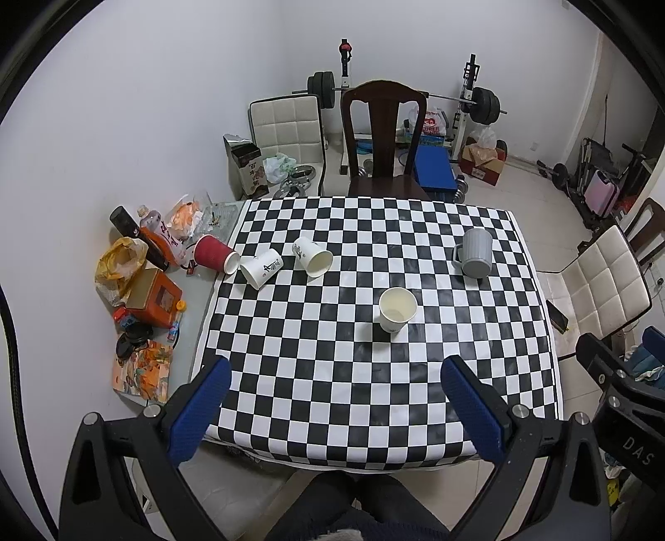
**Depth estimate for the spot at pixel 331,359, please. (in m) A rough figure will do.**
0.47 metres

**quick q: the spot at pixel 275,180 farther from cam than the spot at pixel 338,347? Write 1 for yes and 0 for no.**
1

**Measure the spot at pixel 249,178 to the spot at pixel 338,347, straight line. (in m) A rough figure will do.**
0.90 metres

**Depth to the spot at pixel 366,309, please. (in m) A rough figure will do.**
0.52 metres

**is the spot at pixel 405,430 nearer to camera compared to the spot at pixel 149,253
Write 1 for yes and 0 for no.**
1

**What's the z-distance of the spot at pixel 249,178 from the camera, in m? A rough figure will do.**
1.04 metres

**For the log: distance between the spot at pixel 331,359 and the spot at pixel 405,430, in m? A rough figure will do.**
0.20 metres

